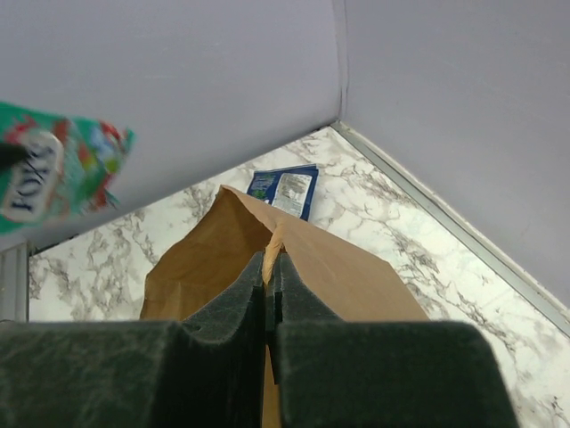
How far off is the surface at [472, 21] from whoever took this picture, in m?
0.445m
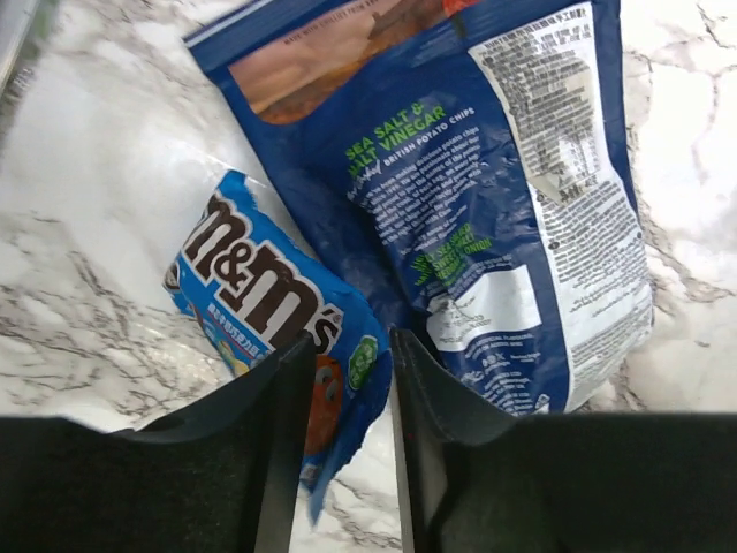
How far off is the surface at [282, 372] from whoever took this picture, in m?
0.107m
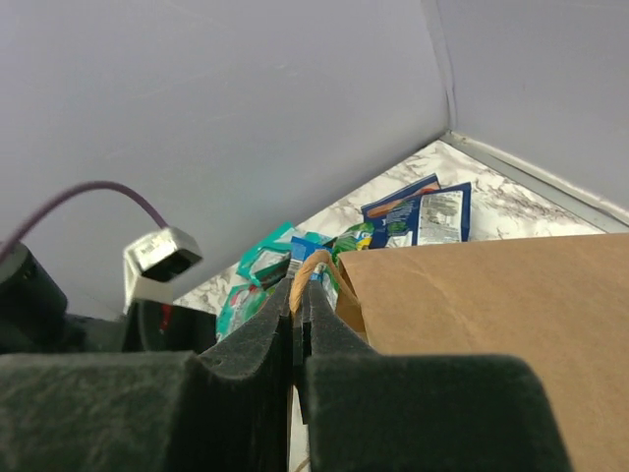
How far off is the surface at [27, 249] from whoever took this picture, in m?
0.275m
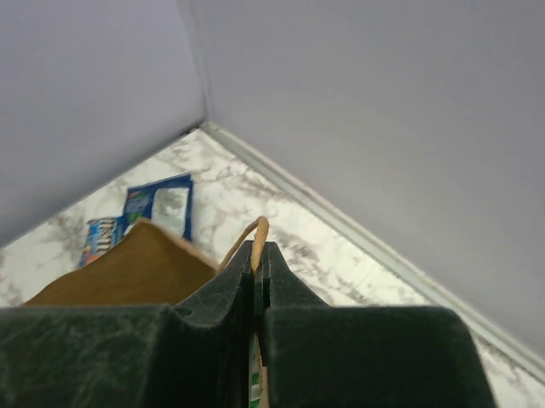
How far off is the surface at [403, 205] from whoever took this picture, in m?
0.524m
